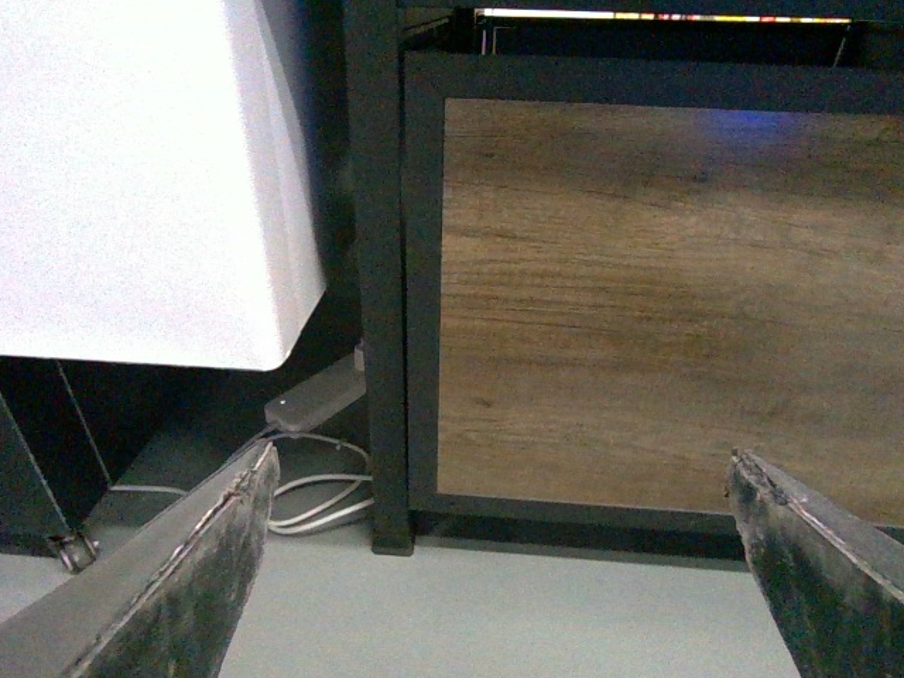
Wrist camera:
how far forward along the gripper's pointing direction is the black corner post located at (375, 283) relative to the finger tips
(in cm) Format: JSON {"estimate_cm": 36.2}
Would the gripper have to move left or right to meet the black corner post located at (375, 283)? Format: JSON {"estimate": "left"}
